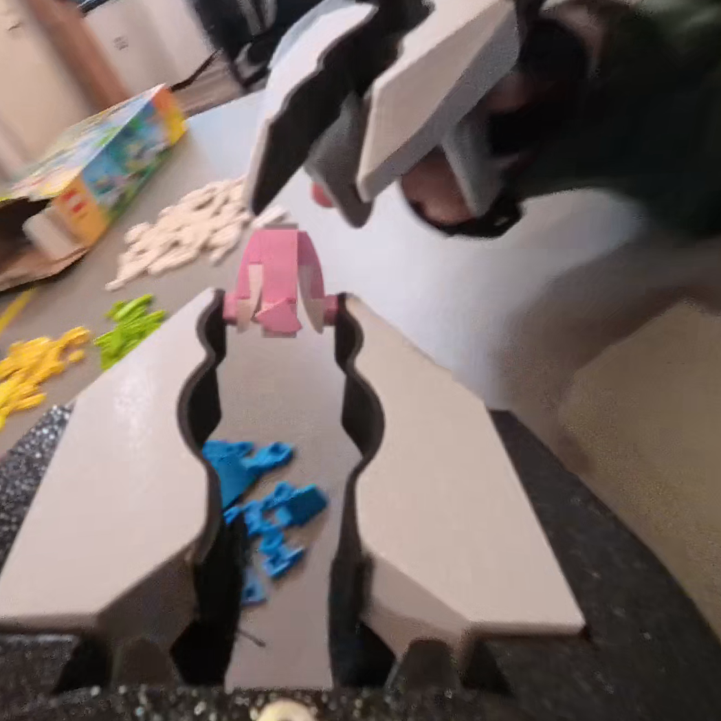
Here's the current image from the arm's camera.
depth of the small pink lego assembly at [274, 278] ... 121 millimetres.
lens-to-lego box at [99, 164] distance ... 540 millimetres.
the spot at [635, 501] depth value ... 187 millimetres.
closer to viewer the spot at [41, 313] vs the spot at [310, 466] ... The spot at [310, 466].
